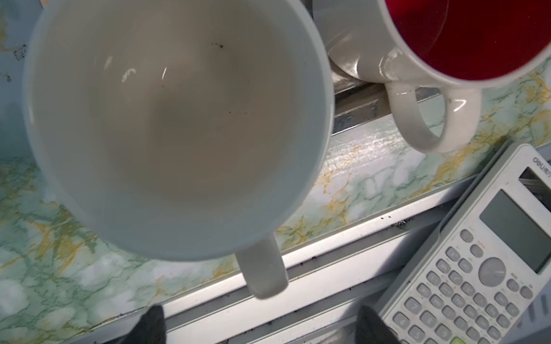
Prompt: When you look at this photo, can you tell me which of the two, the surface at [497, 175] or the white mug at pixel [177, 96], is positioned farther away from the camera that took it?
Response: surface at [497, 175]

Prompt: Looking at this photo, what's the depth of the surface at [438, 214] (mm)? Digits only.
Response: 230

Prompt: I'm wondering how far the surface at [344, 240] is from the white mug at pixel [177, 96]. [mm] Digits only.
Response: 138

